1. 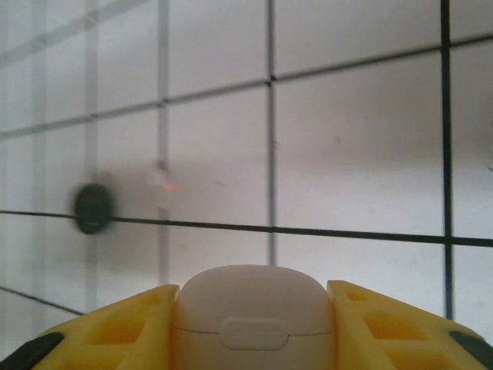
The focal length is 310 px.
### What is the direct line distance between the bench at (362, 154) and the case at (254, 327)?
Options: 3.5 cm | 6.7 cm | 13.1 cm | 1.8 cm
13.1 cm

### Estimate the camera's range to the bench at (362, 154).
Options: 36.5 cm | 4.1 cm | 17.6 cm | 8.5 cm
17.6 cm

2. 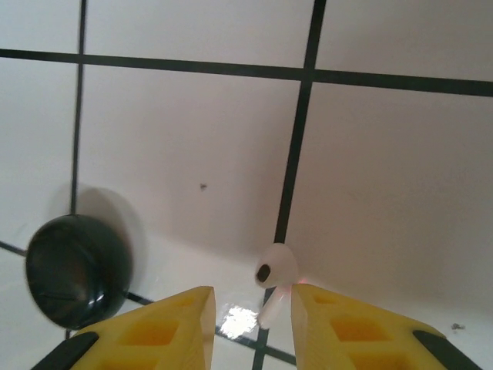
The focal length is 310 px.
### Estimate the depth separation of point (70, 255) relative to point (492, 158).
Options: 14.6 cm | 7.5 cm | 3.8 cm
3.8 cm

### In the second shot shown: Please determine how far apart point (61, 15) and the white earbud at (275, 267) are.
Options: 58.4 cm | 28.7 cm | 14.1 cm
14.1 cm

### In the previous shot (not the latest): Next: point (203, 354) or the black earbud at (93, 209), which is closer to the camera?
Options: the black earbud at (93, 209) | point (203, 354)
point (203, 354)

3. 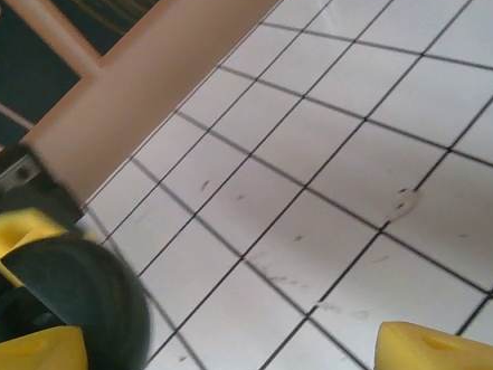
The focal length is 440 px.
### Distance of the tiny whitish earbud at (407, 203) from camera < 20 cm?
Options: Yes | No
No

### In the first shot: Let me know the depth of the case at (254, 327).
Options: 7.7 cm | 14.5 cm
7.7 cm

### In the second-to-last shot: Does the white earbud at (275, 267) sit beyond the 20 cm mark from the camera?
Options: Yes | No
No

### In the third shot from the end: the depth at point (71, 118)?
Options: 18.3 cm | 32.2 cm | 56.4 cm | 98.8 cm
32.2 cm

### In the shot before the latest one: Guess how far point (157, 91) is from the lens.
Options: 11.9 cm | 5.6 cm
11.9 cm

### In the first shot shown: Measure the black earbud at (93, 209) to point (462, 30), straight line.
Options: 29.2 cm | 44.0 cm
29.2 cm

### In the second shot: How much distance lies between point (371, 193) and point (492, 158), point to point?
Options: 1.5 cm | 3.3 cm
3.3 cm

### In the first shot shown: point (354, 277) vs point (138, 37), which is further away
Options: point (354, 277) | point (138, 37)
point (138, 37)

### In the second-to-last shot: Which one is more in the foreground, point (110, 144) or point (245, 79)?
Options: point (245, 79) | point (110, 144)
point (245, 79)

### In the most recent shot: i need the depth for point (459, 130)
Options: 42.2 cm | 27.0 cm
42.2 cm

